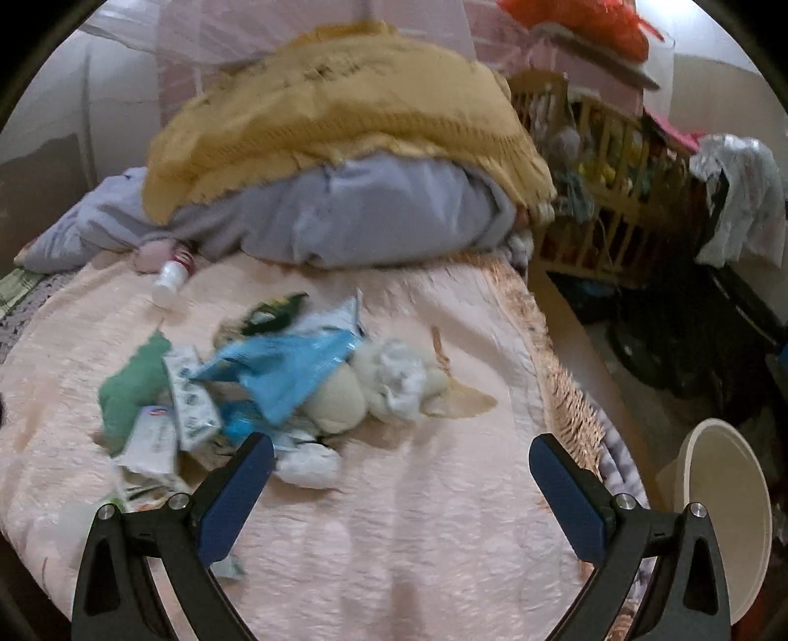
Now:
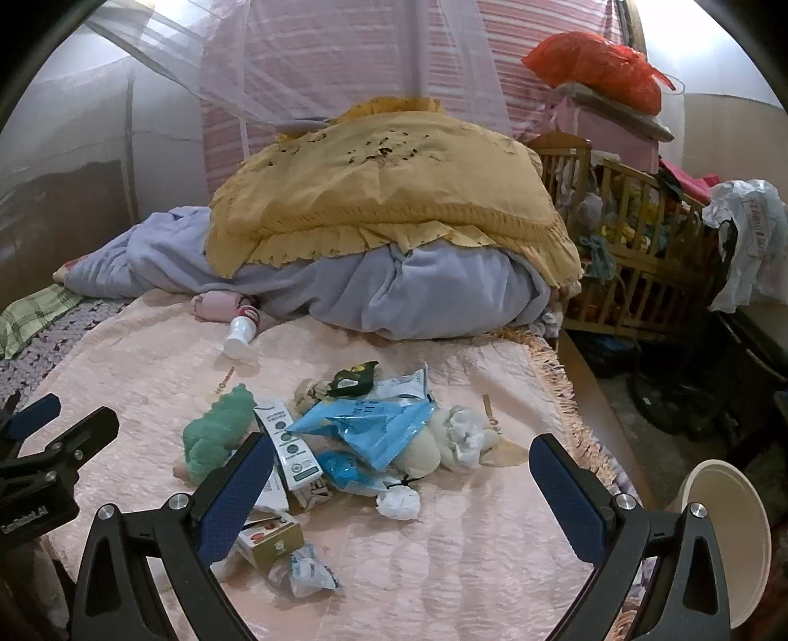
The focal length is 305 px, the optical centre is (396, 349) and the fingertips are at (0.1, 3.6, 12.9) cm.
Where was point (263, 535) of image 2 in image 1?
[150, 507]
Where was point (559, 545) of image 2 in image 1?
[530, 527]
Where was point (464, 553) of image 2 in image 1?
[396, 538]
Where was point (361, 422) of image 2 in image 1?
[261, 362]
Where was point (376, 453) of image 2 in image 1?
[272, 399]
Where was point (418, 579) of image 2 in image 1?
[336, 569]
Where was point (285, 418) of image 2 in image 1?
[192, 365]
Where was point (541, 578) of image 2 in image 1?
[505, 573]
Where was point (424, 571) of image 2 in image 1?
[344, 559]
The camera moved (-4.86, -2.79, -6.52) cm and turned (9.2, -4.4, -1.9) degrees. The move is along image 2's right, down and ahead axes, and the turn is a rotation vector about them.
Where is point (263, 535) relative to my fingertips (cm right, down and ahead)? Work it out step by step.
Match in image 1: (150, 507)
Lens distortion: too large to triangulate
Estimated depth ≈ 18.3 cm
Right of the camera ≈ -10.1 cm
Down from the camera ≈ 14.0 cm
Offset = (right, down, depth) - fingertips = (-10.1, 14.0, 18.3) - (0.1, 3.6, 12.9) = (-10.2, 10.4, 5.4) cm
If I closed now, would that point be between the fingertips? no
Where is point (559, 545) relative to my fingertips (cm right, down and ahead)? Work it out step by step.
Match in image 1: (530, 527)
Lens distortion: too large to triangulate
Estimated depth ≈ 19.8 cm
Right of the camera ≈ 14.3 cm
Down from the camera ≈ 17.1 cm
Offset = (right, down, depth) - fingertips = (14.3, 17.1, 19.8) - (0.1, 3.6, 12.9) = (14.2, 13.5, 6.9) cm
If I closed now, would that point be between the fingertips? no
